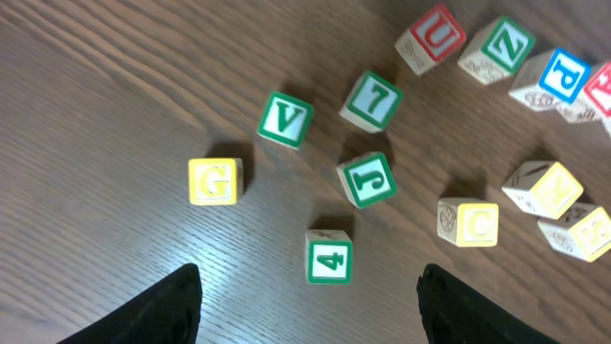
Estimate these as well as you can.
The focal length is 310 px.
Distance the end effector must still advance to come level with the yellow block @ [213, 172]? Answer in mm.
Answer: 111mm
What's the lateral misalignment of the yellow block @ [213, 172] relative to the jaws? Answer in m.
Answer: 0.06m left
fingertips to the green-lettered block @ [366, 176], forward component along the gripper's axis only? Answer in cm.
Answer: 12cm
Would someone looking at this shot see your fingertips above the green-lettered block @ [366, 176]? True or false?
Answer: false
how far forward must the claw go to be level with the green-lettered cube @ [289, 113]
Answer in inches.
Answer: 5in
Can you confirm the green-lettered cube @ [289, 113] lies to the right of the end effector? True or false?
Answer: false
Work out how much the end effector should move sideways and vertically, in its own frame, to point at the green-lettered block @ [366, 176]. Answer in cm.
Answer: 4cm right, 2cm down
